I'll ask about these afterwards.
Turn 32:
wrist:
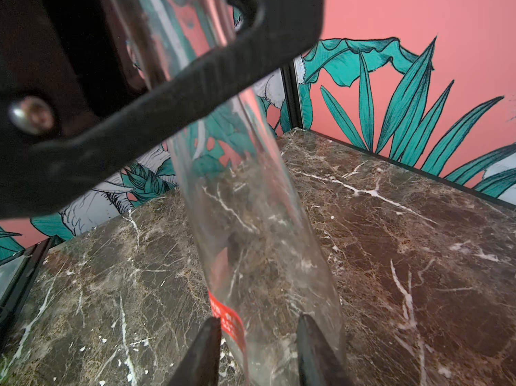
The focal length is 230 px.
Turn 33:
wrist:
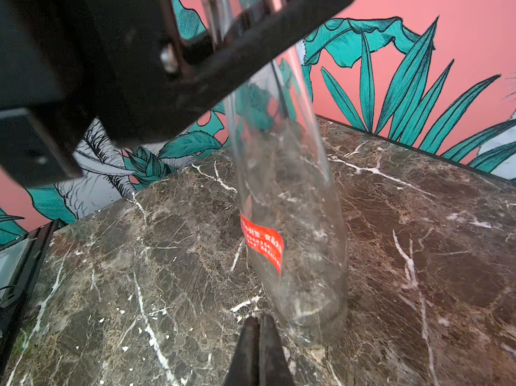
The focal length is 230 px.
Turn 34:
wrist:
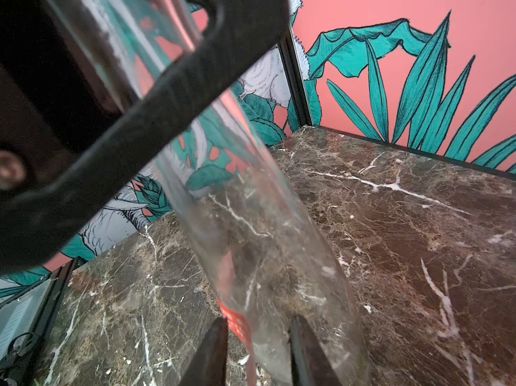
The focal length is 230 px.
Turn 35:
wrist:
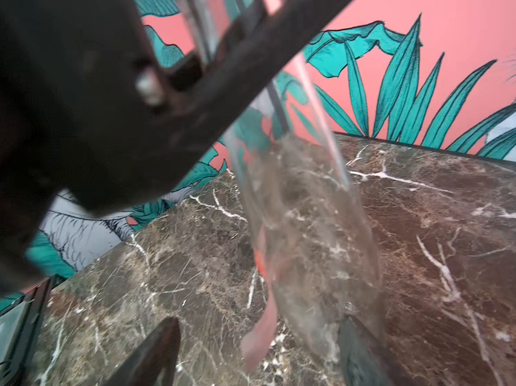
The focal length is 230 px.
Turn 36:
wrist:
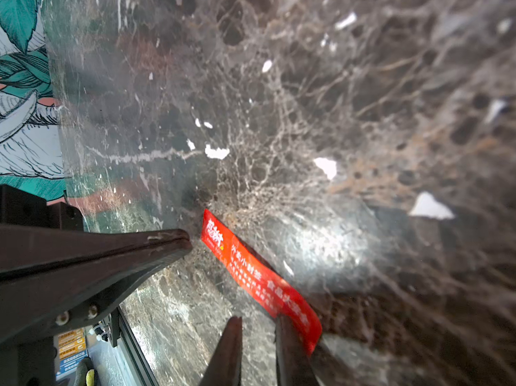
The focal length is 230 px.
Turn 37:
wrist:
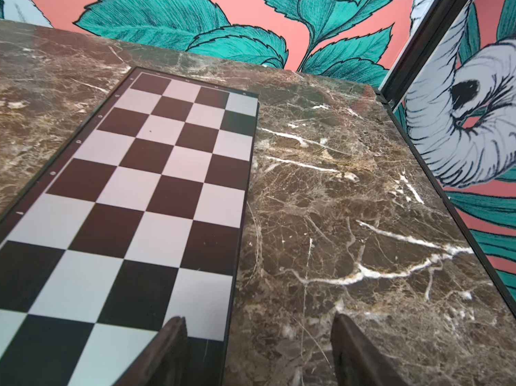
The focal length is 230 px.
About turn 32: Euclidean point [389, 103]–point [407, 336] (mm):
377
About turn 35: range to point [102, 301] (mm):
406
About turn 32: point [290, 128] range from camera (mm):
752
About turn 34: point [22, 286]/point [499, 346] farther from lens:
point [22, 286]
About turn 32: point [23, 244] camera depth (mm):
545
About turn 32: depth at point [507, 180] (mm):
331
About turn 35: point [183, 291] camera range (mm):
359
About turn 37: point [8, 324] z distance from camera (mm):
105
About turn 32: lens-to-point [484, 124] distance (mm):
329
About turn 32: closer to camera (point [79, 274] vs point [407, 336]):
point [407, 336]
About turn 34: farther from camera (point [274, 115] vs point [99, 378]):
point [274, 115]
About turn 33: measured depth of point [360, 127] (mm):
569
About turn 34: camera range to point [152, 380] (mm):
277
